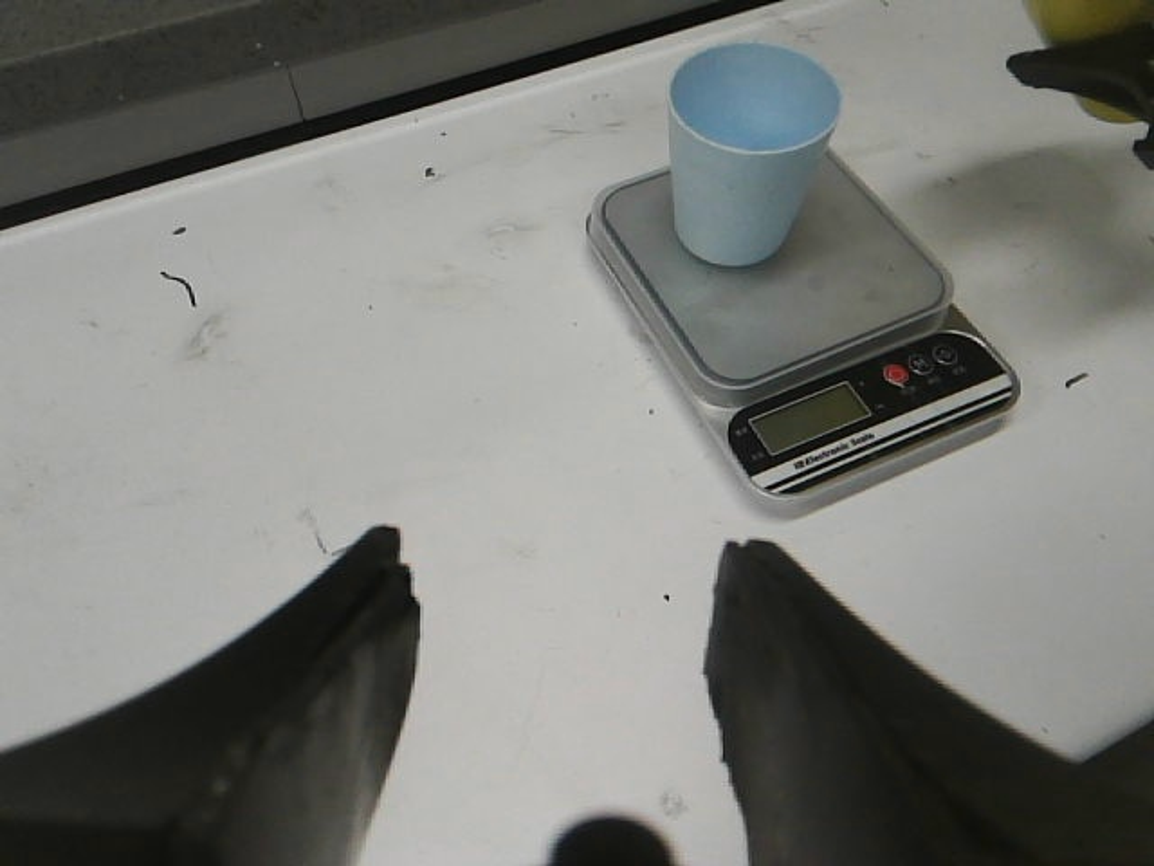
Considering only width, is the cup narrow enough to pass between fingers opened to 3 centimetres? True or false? False
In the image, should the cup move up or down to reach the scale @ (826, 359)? down
